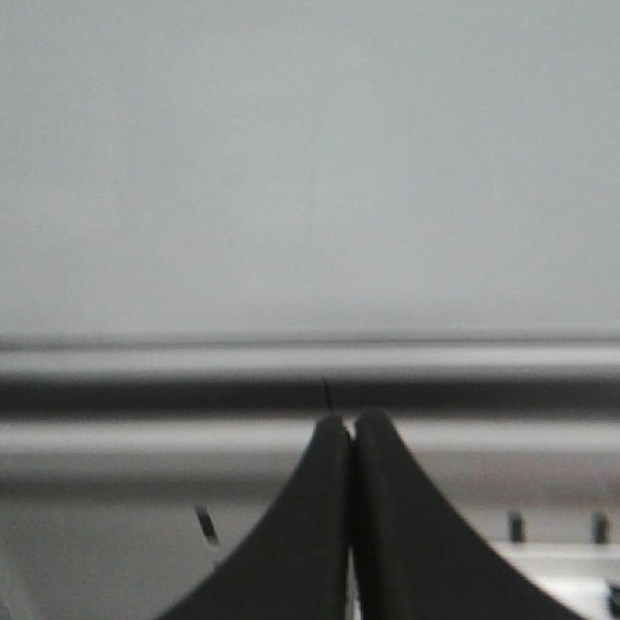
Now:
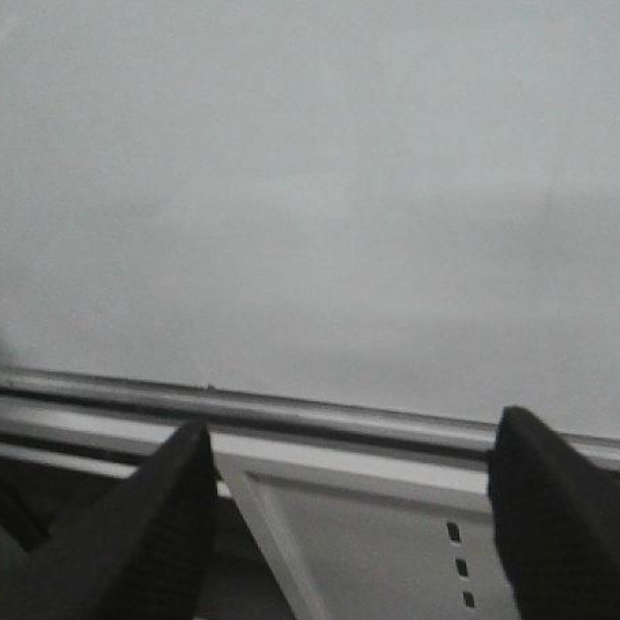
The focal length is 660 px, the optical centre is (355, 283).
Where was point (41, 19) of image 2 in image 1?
out of view
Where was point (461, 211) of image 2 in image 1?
[149, 36]
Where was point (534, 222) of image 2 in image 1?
[229, 47]
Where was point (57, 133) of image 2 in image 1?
out of view
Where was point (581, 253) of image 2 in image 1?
[282, 86]
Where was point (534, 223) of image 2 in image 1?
[229, 49]
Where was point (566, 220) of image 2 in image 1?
[262, 43]
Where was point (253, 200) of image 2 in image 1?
out of view
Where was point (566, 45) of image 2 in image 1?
out of view
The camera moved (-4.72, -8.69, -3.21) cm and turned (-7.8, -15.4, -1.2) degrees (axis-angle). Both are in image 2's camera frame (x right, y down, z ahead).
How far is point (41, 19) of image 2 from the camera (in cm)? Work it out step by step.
In image 1: out of view, so can't triangulate
Depth by eye ≈ 25.8 cm
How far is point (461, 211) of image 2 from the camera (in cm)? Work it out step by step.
In image 1: (149, 36)
Lens distortion: small
Corrected for the turn = (149, 36) rotated by (7.8, 15.4, 1.2) degrees = (332, -61)
Shift in y = -61 - 211 = -272 px
Pixels from centre = -61 - 283 = -344 px
Depth = (focal length * move down - pixels from centre * move ahead) / shift = (660 * (-8.69) - (-344) * (-3.21)) / (-272) = (-5735.4 - 1104.24) / (-272) = -6839.64 / (-272) = 25.1 cm
